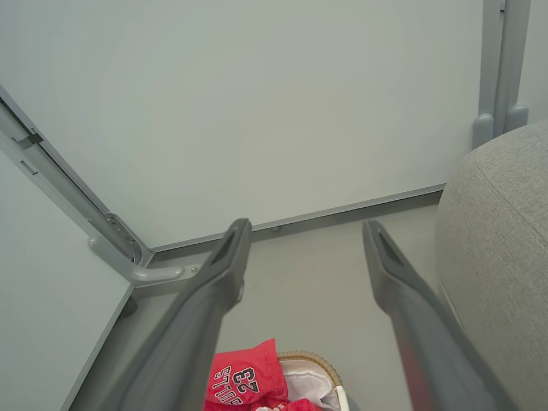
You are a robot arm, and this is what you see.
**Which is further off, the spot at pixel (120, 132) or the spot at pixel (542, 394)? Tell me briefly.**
The spot at pixel (120, 132) lies farther out.

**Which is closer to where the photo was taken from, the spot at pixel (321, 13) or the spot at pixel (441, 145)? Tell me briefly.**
It looks like the spot at pixel (321, 13) is nearer.

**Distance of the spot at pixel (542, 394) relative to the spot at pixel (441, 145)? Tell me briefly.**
Around 50.9 cm.

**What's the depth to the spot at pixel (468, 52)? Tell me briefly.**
Maybe 47.6 cm.

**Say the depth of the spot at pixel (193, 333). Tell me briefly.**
Somewhere near 6.8 cm.

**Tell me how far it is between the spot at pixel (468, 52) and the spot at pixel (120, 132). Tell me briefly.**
Looks like 73.5 cm.

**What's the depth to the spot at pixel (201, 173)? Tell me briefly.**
About 69.9 cm from the camera.

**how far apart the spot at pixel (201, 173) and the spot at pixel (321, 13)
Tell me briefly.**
Estimated: 42.9 cm.

